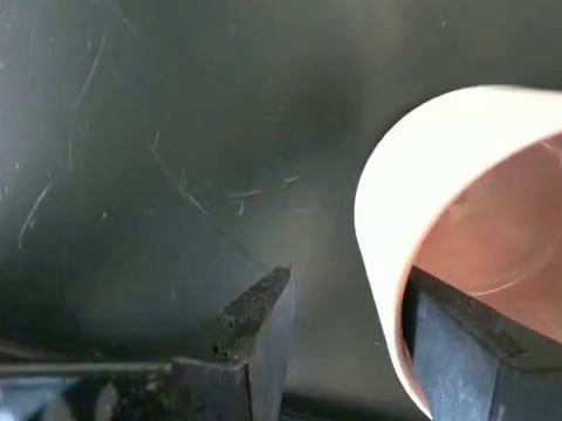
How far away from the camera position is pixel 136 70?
0.547 feet

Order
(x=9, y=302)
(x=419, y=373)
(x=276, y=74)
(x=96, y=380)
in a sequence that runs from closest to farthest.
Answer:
(x=96, y=380) < (x=419, y=373) < (x=276, y=74) < (x=9, y=302)

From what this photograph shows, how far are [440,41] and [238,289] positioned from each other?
0.148m

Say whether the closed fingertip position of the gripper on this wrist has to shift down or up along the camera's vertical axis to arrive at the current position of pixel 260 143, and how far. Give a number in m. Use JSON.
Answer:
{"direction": "up", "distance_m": 0.050}

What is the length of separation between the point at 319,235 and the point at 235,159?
0.053 metres

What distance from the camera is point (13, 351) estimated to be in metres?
0.213

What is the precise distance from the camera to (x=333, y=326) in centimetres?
19.9

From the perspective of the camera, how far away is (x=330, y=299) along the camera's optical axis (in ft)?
0.637

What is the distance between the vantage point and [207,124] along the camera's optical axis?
0.171 meters

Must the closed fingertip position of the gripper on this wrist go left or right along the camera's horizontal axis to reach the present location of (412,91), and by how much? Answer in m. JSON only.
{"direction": "right", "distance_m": 0.037}

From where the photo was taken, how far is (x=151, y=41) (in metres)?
0.162

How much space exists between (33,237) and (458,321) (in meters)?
0.204

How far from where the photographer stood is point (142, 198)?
186 millimetres

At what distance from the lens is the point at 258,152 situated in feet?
0.567

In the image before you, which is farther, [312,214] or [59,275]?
[59,275]

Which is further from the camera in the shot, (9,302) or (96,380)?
(9,302)

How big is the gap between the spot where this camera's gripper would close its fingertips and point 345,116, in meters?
0.083

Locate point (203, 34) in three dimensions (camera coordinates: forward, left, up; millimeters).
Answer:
(159, 32, 72)

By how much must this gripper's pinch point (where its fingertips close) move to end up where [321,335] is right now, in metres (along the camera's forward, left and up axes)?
(0.094, -0.003, -0.047)

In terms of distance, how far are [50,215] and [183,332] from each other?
0.089 metres

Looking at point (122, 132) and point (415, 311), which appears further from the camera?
point (122, 132)

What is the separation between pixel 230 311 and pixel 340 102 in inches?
4.47

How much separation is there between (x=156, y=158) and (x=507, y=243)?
16.0cm

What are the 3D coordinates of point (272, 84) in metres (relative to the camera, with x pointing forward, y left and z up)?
(0.163, 0.003, 0.054)

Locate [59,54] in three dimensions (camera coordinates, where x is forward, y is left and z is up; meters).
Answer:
(0.168, 0.093, 0.066)

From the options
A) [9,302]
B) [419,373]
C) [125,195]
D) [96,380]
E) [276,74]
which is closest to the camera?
[96,380]

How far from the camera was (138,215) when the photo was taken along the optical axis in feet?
0.621
